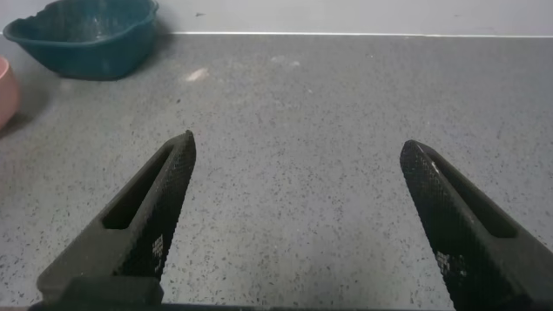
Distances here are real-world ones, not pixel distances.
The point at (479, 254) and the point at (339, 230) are 8 inches apart.
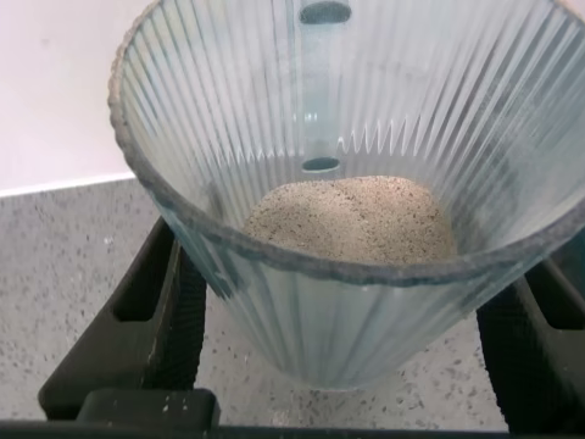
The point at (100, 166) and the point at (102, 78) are 4 inches apart.
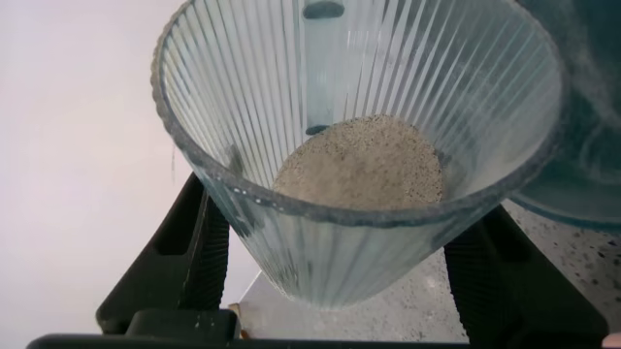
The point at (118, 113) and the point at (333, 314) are 16 inches apart.
